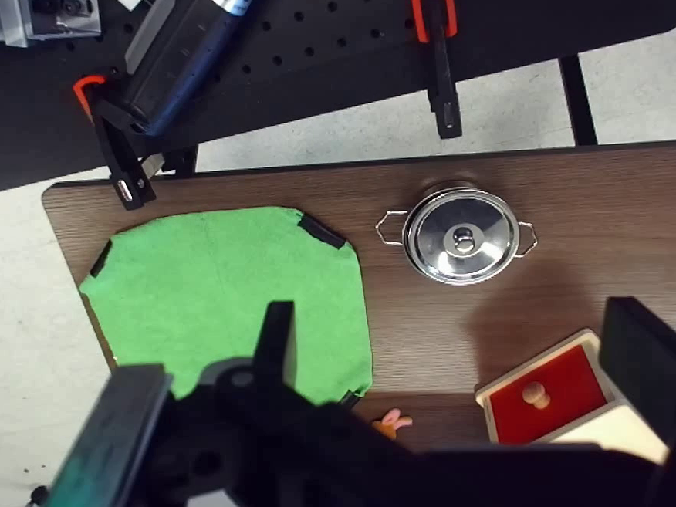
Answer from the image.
how far away is point (247, 443) from the camera in this shot
(Unit: cm) Roughly is fine. 11
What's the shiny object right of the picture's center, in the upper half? It's a small metal pot with a lid and two side handles.
Could you check which is nearer to the camera, point (78, 468) or the knob near (535, 397)? point (78, 468)
Which is nearer in depth, point (411, 215) or point (338, 381)? point (411, 215)
Is point (99, 22) nearer to the point the photo was taken from than point (435, 470)? True or false? false
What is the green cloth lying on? The brown wooden tabletop.
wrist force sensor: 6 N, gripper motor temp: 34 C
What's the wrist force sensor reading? 6 N
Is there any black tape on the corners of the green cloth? Yes, there is.
